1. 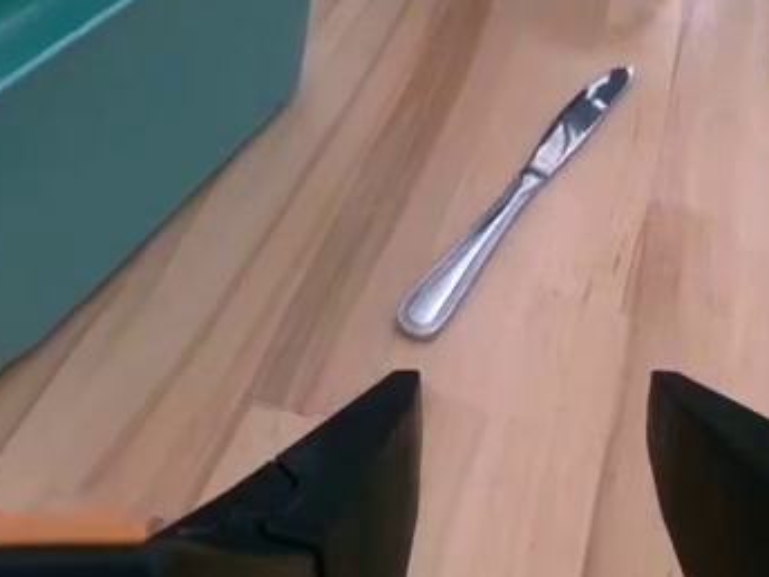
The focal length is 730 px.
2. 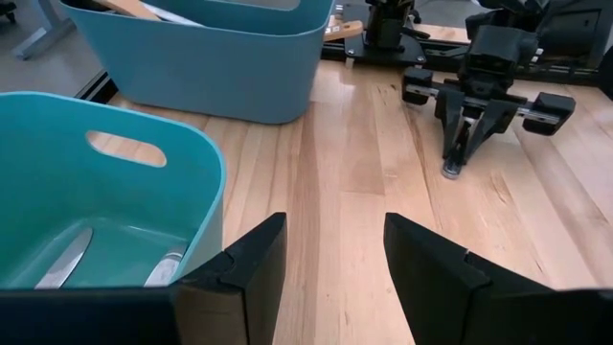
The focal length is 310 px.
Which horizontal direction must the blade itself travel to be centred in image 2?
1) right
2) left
1)
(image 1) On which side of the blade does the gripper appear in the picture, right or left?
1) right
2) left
2)
